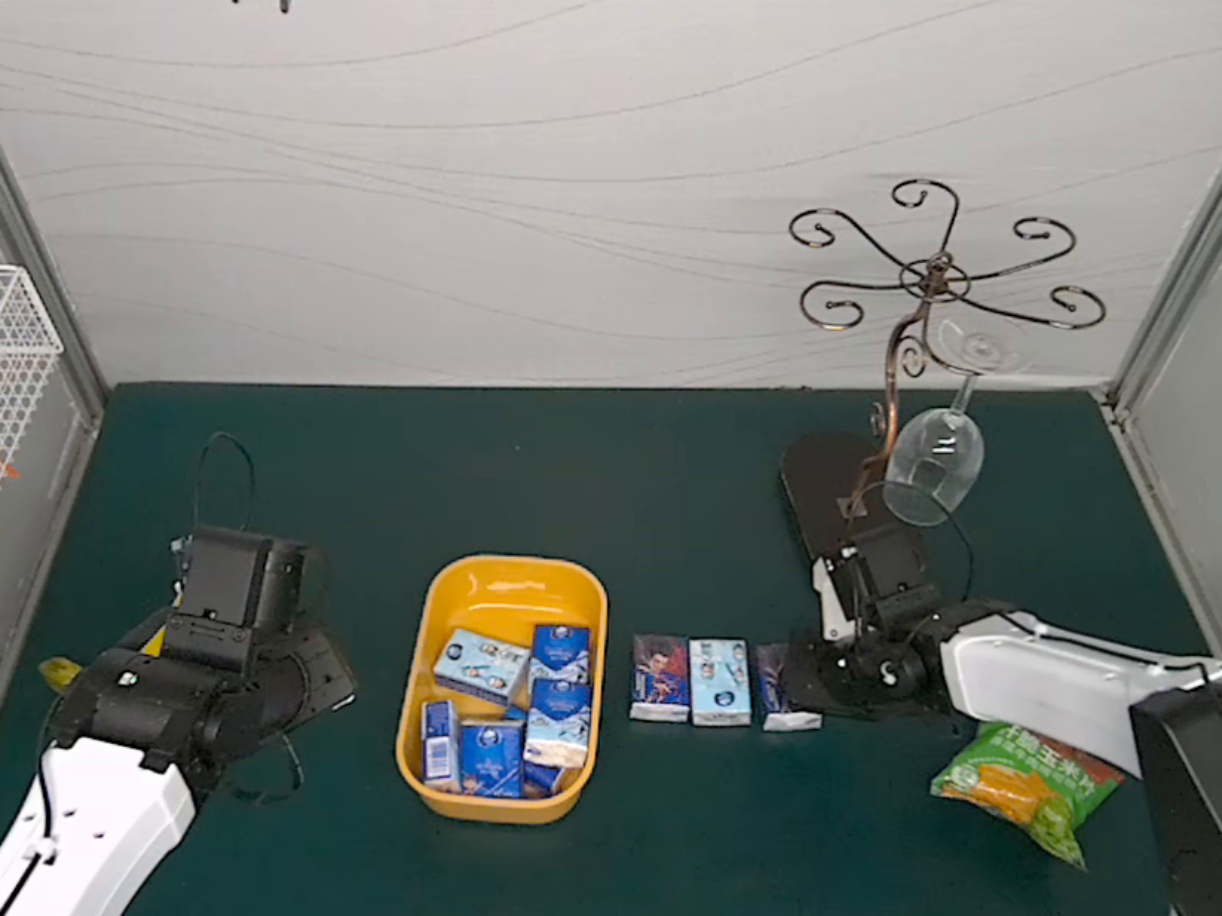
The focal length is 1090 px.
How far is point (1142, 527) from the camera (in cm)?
113.1
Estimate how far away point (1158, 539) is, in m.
1.12
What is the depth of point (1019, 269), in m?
0.88
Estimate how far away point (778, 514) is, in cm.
115.0
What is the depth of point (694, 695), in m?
0.97
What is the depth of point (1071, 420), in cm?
124.0
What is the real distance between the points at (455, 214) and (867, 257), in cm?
41.2
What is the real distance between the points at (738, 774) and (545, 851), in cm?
18.3
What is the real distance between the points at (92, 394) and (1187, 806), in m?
1.14
